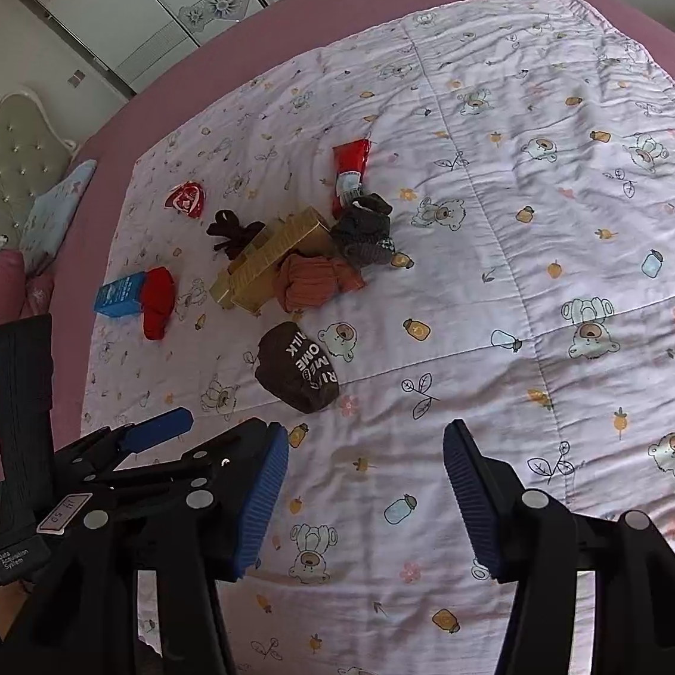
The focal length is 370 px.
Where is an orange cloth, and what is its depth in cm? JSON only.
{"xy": [305, 282], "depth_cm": 32.9}
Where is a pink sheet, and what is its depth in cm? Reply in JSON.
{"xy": [211, 75], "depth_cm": 79.8}
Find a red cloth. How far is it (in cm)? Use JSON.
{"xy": [158, 296], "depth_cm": 43.9}
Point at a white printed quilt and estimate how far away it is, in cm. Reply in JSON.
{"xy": [606, 296], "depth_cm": 25.1}
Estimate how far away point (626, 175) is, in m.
0.26
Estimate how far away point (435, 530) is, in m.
0.25
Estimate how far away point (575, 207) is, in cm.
28.2
